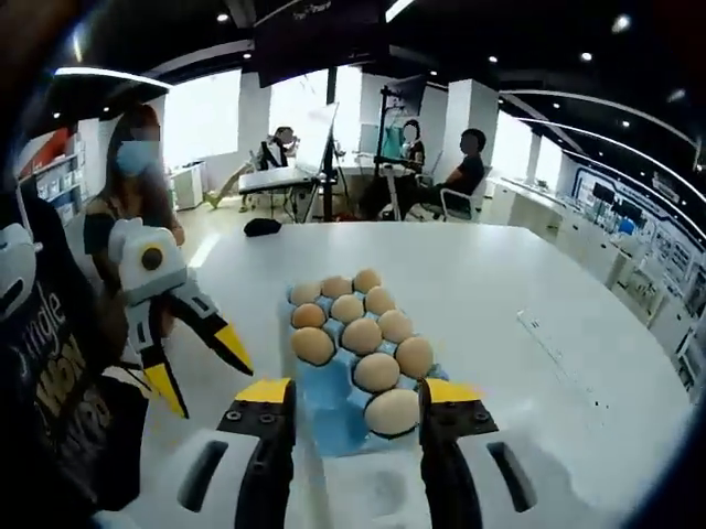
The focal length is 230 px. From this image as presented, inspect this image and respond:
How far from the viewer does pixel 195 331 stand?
0.187m

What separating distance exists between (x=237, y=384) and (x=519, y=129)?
276.07 inches

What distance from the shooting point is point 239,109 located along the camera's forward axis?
3254mm

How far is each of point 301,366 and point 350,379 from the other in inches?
1.97

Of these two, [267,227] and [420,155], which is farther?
[420,155]

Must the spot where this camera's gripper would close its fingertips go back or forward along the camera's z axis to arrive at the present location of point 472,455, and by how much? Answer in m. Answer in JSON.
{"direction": "back", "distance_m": 0.082}

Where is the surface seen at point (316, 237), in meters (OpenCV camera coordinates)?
(-0.101, -0.088, 0.564)

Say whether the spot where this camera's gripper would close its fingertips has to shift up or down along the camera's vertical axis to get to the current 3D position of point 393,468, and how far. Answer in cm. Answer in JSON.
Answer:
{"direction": "down", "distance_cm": 9.9}

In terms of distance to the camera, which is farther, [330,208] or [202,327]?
[330,208]

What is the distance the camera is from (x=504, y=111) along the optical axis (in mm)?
3812

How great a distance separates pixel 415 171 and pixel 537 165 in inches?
223.35

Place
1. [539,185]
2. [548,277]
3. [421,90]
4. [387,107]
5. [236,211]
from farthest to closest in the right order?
[539,185] > [236,211] > [387,107] > [421,90] > [548,277]

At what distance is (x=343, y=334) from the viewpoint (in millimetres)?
246

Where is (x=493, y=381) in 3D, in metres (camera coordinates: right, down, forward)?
(0.175, 0.140, 0.237)

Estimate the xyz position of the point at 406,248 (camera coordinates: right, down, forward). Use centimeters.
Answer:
(11.8, -5.9, 54.5)

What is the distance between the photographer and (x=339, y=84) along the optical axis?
11.210 ft

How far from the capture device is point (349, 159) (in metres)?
2.593

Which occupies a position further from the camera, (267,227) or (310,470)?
(267,227)

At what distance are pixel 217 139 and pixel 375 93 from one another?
128.45 inches

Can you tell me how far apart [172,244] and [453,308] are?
40.3cm

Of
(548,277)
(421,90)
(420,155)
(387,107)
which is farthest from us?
(420,155)

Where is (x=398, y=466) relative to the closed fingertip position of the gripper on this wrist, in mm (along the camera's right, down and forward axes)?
(22, 98, 7)

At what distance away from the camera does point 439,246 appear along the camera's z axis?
0.573 m

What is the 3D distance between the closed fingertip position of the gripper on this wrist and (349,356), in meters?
0.104

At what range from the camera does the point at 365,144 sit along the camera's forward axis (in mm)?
3845

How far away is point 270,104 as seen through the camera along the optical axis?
3395 millimetres

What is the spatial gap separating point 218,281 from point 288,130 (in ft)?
11.683
